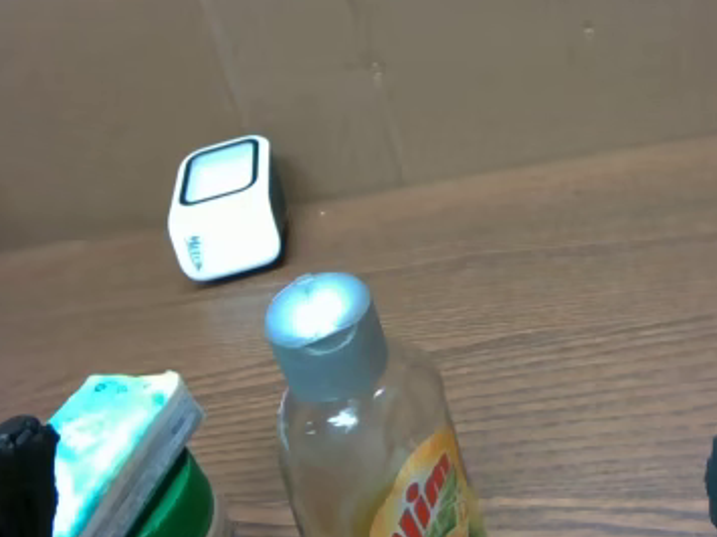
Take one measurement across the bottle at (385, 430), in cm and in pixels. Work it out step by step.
Physical size ≈ 5.1 cm
Endpoints: (282, 461), (446, 412)
Apparent size = √((446 − 282)² + (461 − 412)²) = 171 px
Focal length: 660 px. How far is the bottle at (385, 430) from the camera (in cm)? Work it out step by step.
Depth = focal length × physical size ÷ apparent size = 660 × 5.1 ÷ 171 = 19.7 cm
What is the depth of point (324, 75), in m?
0.622
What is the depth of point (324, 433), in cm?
18.5
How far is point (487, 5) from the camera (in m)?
0.561
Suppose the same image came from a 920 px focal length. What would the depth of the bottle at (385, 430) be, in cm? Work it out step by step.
Depth = focal length × physical size ÷ apparent size = 920 × 5.1 ÷ 171 = 27.4 cm
